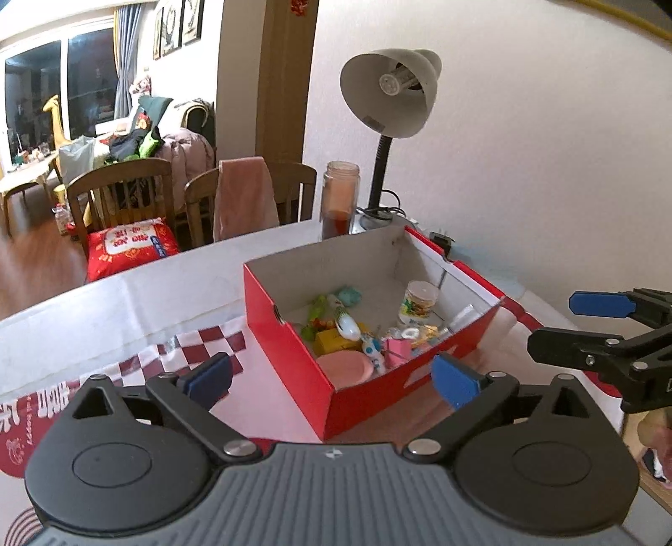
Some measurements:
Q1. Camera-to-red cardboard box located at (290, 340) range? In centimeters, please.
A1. 29.6

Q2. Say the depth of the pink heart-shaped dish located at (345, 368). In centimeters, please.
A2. 36.3

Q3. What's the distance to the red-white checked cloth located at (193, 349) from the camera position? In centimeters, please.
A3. 37.4

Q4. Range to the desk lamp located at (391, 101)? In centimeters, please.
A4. 40.5

